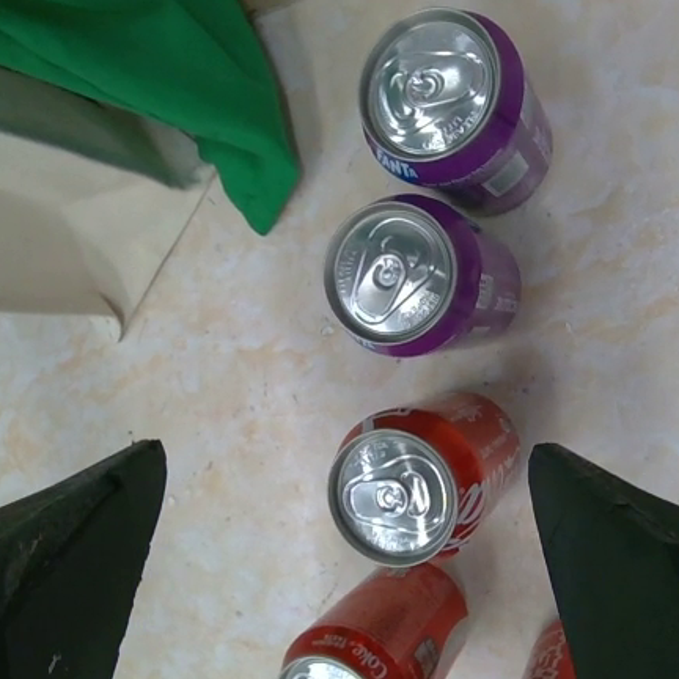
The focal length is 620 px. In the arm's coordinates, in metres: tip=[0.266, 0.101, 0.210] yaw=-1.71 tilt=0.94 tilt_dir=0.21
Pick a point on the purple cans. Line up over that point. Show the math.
Purple cans: pixel (450, 109)
Where the gripper would land: (473, 419)
Offset right in the image ≈ 0.001 m
Offset up in the image ≈ 0.115 m
Image right, in the arm's axes = (cos(yaw), sin(yaw)) = (cos(-1.71), sin(-1.71)) = (-0.139, -0.990)
Image up, in the arm's axes = (-sin(yaw), cos(yaw)) = (0.990, -0.139)
Move = offset right × image right + offset up × image up = 0.001 × (-0.139, -0.990) + 0.115 × (0.990, -0.139) = (0.114, -0.017) m
New position = tip + move = (0.266, 0.101) + (0.114, -0.017) = (0.380, 0.084) m
Distance to move = √(0.114² + (-0.017)²) = 0.115 m
Already lined up (within 0.02 m)? 0.115 ≥ 0.02, so no
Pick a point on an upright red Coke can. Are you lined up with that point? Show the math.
Upright red Coke can: pixel (403, 491)
Where the gripper would land: (473, 419)
Offset right in the image ≈ -0.017 m
Offset up in the image ≈ -0.025 m
Image right, in the arm's axes = (cos(yaw), sin(yaw)) = (cos(-1.71), sin(-1.71)) = (-0.139, -0.990)
Image up, in the arm's axes = (-sin(yaw), cos(yaw)) = (0.990, -0.139)
Move = offset right × image right + offset up × image up = -0.017 × (-0.139, -0.990) + (-0.025) × (0.990, -0.139) = (-0.022, 0.020) m
New position = tip + move = (0.266, 0.101) + (-0.022, 0.020) = (0.244, 0.121) m
Distance to move = √((-0.022)² + 0.020²) = 0.030 m
Lined up (within 0.02 m)? 0.030 ≥ 0.02, so no
